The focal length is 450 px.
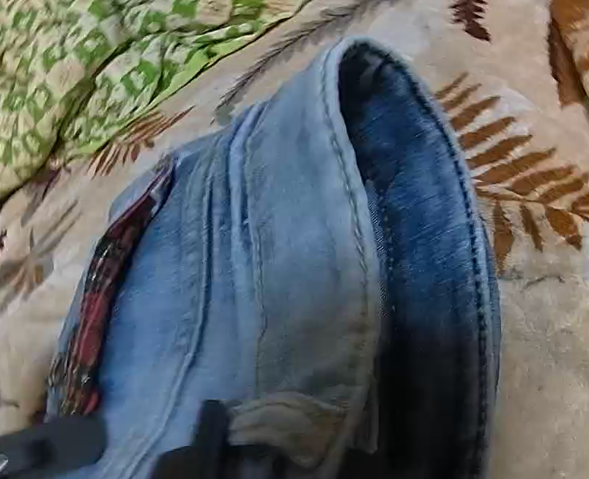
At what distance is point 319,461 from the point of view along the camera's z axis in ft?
0.29

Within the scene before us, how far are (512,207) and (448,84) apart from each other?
0.11 metres

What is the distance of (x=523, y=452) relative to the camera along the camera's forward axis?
0.14 metres

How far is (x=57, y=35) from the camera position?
0.48 metres

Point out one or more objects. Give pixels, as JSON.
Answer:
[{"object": "jeans", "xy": [275, 254]}]

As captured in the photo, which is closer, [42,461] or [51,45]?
[42,461]

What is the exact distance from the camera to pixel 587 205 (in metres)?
0.18

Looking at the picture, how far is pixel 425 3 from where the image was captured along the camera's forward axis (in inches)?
12.97

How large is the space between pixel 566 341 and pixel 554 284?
24mm

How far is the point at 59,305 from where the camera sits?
343 millimetres

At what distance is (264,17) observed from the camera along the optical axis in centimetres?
45.1

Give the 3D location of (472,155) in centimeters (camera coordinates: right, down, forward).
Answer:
(9.5, -4.7, 22.6)

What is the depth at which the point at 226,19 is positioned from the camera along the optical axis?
1.528 feet

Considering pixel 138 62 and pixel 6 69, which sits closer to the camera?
pixel 138 62

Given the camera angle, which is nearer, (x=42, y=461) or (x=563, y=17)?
(x=42, y=461)

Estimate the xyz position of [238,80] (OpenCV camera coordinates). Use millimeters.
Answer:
(-52, -154, 413)

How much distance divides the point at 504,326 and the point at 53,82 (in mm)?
536

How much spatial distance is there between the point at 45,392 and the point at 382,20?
0.41 meters
